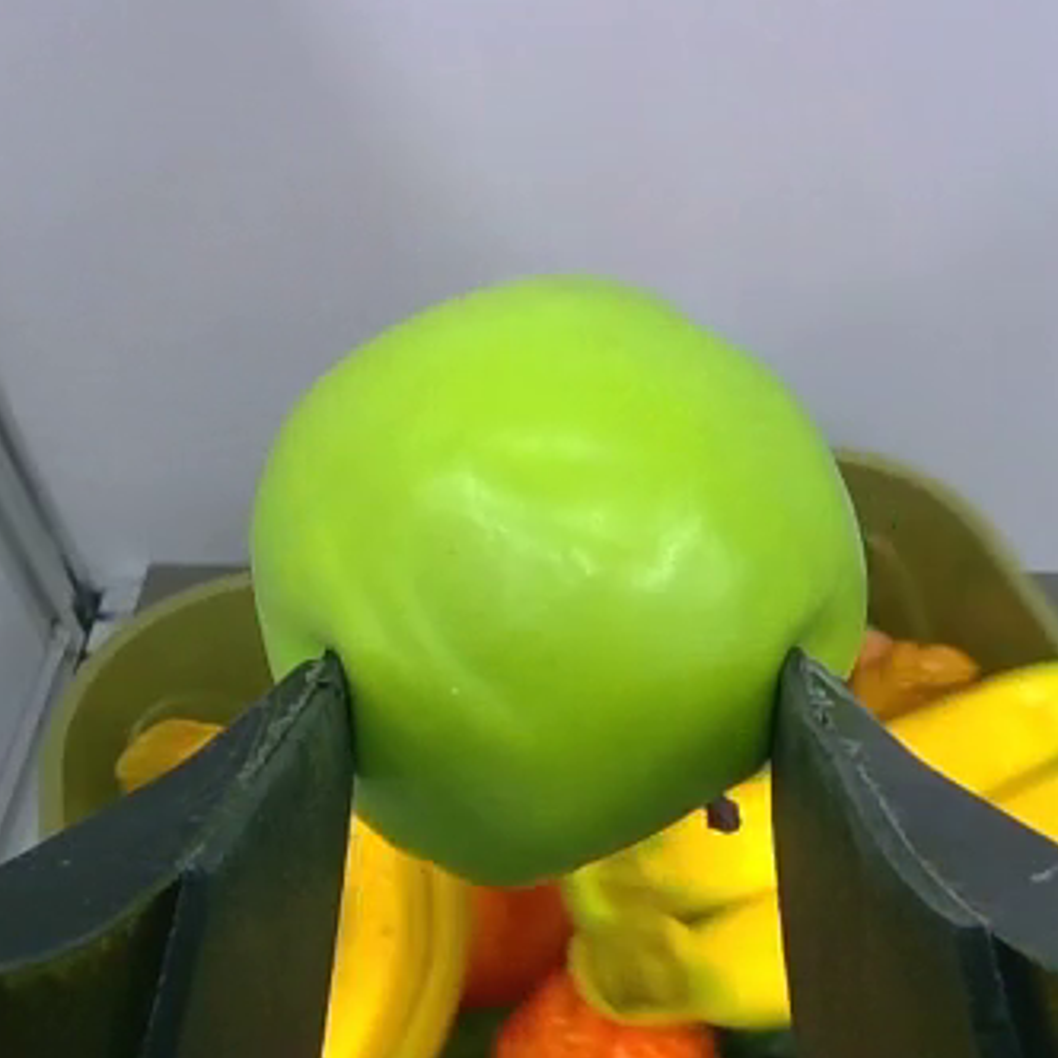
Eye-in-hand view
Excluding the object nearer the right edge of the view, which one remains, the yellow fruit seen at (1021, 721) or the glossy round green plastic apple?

The glossy round green plastic apple.

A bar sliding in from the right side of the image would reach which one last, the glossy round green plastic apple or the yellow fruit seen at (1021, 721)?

The glossy round green plastic apple.

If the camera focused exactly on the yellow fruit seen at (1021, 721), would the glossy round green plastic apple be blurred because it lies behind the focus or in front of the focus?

In front of the focus.

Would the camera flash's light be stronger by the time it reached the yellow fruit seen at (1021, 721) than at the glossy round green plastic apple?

No.

